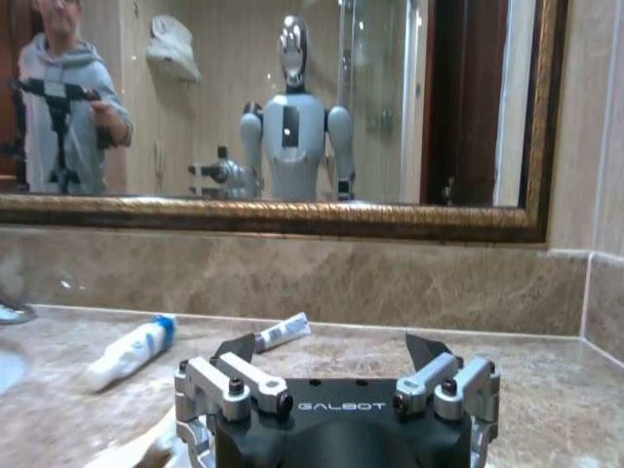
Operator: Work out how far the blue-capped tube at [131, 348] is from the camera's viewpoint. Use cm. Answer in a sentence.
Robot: That's 44.5 centimeters.
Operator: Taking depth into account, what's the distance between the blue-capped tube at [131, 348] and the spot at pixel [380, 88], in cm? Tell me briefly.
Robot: Looks like 216.7 centimeters.
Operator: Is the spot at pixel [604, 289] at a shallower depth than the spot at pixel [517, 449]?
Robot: no
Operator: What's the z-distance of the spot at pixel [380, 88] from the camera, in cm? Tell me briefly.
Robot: 226.2 centimeters from the camera.
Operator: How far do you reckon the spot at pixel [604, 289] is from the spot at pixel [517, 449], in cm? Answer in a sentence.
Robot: That's roughly 36.4 centimeters.
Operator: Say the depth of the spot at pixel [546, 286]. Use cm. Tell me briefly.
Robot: 58.2 centimeters or so.
